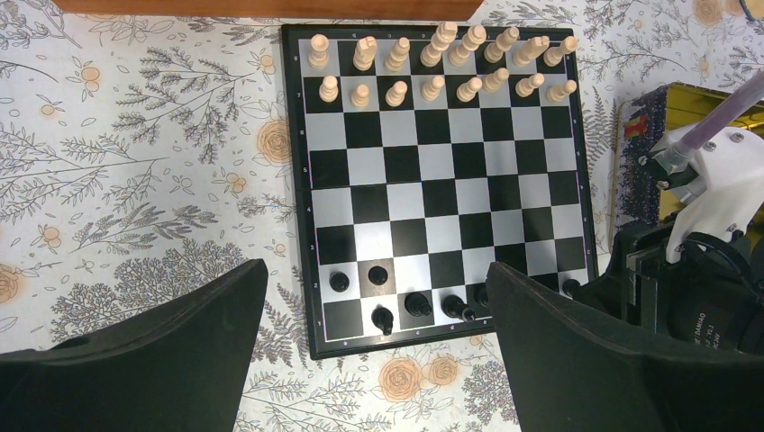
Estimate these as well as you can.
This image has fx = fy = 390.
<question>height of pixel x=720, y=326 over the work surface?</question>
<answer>17.6 centimeters</answer>
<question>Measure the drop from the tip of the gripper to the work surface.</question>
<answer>19.7 centimeters</answer>
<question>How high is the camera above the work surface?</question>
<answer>34.4 centimeters</answer>
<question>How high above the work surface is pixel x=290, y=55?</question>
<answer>1.6 centimeters</answer>
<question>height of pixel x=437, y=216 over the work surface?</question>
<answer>1.7 centimeters</answer>
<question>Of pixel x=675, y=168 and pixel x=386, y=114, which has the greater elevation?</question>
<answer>Pixel x=675, y=168</answer>
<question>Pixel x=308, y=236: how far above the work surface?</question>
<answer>1.6 centimeters</answer>
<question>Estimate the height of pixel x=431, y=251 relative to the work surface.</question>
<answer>1.7 centimeters</answer>
